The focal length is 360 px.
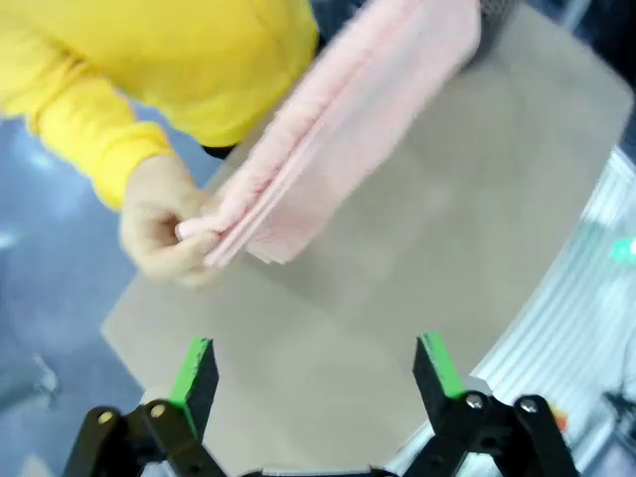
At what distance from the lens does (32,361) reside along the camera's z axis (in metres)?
1.638

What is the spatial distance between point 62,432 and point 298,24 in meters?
2.471

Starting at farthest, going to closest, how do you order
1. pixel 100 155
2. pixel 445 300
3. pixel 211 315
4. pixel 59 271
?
pixel 59 271
pixel 211 315
pixel 445 300
pixel 100 155

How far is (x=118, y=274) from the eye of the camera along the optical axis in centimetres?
167.9

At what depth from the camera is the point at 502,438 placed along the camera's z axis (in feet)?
0.285

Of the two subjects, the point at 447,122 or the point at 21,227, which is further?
the point at 21,227

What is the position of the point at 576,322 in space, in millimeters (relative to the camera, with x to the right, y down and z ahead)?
(586, 176, 651)

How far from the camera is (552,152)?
57.1 centimetres

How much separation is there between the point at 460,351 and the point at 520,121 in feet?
1.450

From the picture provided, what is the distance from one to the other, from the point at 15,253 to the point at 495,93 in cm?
274.5

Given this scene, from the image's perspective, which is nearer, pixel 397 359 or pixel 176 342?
pixel 397 359

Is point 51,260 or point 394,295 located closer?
point 394,295

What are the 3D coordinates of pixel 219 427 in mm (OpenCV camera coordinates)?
(-187, 351, 612)

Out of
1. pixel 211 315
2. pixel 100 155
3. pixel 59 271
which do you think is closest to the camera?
pixel 100 155

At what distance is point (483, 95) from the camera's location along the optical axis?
0.605m

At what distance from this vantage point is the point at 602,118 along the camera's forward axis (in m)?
0.555

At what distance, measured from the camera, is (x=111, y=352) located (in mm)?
1631

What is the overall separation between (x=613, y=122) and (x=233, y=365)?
3.038 ft

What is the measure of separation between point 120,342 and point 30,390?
1.664 meters

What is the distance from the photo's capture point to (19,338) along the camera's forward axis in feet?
5.788

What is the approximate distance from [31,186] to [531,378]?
2814 mm

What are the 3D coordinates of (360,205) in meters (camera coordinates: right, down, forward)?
(0.075, -0.068, 0.621)

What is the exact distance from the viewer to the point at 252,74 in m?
0.567
